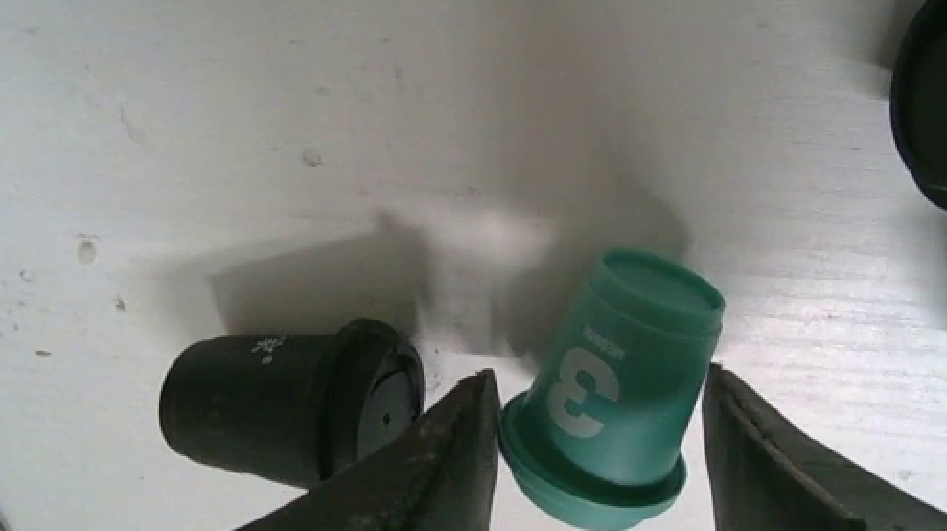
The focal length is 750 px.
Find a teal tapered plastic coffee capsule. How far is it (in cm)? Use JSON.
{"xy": [620, 361], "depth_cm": 12.1}
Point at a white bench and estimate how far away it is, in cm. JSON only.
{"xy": [520, 52], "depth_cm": 12.0}
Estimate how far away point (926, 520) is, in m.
0.07
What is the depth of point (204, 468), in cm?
18.1
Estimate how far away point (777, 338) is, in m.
0.15
